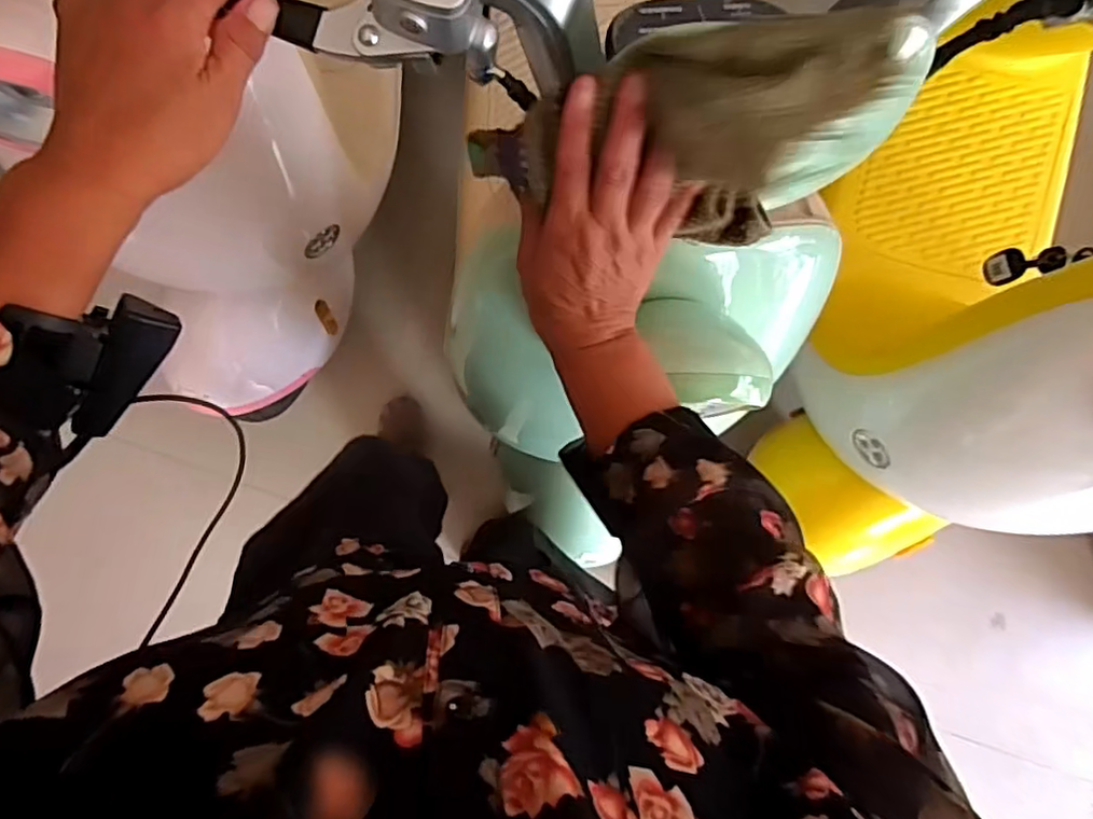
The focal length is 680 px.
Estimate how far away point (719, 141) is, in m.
0.305
